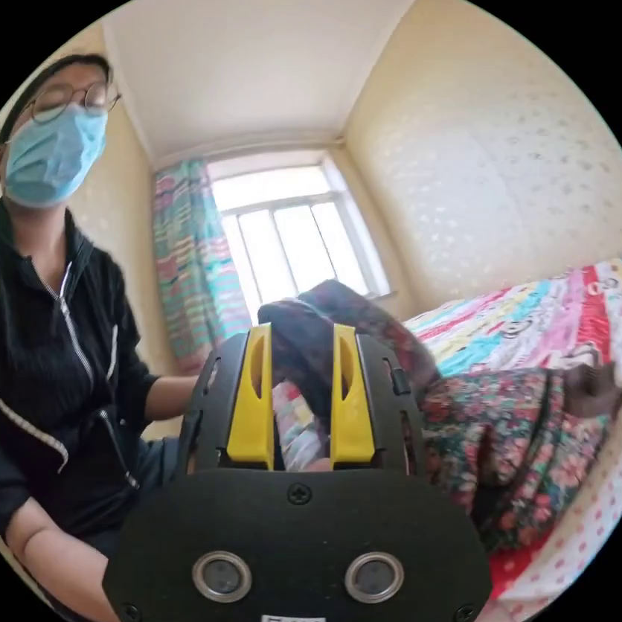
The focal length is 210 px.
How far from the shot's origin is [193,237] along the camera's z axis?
1.658 m

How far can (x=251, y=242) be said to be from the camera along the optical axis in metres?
2.175

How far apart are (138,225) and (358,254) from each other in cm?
238.0

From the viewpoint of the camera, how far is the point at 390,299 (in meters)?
2.187

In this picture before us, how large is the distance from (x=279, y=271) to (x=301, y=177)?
1.384 meters

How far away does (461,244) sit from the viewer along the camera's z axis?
1526 mm

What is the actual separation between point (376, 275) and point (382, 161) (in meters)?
1.331

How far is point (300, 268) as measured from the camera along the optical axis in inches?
88.87

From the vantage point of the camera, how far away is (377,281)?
7.658 feet

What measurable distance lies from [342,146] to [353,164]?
13.35 inches

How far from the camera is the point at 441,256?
1.773 m

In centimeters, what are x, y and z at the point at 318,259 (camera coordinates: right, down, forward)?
(9.1, -58.3, 232.8)

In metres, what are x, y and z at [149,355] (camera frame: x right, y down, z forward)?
(-1.251, 0.318, 1.300)

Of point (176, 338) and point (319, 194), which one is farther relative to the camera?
point (319, 194)

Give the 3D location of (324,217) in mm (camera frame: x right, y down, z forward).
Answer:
(168, -1148, 2449)

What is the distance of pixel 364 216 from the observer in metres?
2.276

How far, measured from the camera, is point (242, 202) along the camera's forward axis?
224.0 cm

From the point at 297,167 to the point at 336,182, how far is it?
59.9cm

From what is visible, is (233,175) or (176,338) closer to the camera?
(176,338)

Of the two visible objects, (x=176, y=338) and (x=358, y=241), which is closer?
(x=176, y=338)

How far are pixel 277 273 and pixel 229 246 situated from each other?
1.924ft
